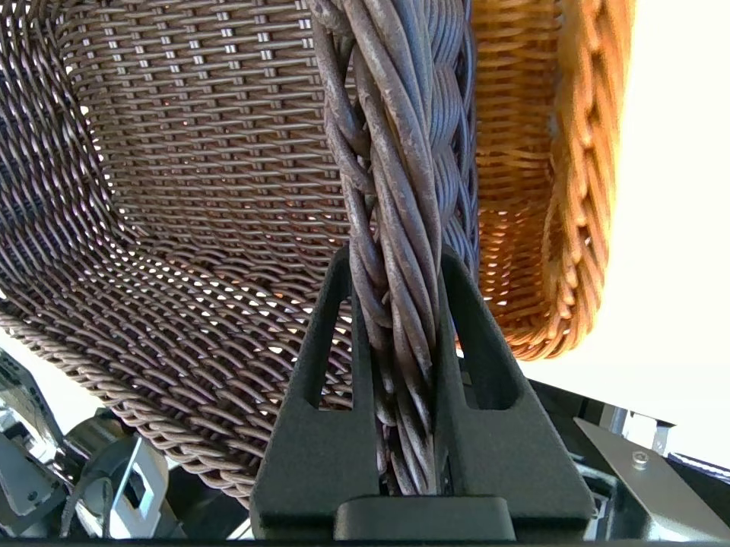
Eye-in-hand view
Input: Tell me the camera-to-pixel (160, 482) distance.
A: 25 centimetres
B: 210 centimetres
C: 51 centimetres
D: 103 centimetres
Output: C
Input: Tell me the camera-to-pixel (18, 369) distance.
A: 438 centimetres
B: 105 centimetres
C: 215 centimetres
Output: B
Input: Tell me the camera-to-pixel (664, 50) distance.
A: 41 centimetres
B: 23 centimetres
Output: B
